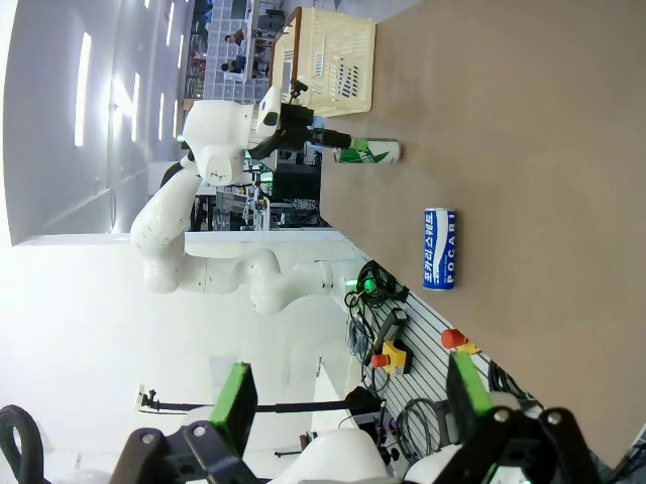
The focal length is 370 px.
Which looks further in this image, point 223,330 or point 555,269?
point 223,330

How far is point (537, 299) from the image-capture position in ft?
1.359

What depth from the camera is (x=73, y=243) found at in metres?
1.747

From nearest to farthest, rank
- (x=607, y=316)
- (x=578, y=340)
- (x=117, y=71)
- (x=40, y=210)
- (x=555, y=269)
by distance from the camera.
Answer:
(x=607, y=316) → (x=578, y=340) → (x=555, y=269) → (x=40, y=210) → (x=117, y=71)

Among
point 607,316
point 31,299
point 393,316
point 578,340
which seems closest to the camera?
point 607,316

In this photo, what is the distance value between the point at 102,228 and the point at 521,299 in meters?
4.023

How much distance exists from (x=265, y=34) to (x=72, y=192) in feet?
13.482

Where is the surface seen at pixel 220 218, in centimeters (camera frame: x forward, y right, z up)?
(408.5, -118.9, 37.0)

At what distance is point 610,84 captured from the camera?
10.89 inches

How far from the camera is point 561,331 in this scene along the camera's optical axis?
1.223 ft

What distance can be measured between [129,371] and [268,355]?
878 millimetres

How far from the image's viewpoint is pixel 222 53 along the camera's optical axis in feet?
17.055

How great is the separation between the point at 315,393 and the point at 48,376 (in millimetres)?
1794

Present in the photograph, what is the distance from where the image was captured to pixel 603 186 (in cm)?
31.0

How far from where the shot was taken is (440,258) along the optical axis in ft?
1.855

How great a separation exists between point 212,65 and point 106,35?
2.298 metres

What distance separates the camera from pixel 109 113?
11.664 ft

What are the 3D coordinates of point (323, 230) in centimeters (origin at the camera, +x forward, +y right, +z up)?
(243.2, -0.2, 13.3)

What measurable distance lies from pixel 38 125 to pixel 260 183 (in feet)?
6.195

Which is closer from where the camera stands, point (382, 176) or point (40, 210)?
point (382, 176)

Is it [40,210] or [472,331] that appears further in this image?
[40,210]

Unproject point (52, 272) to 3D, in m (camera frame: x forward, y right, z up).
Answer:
(1.698, -1.561, -0.129)

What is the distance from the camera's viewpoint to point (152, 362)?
76.43 inches
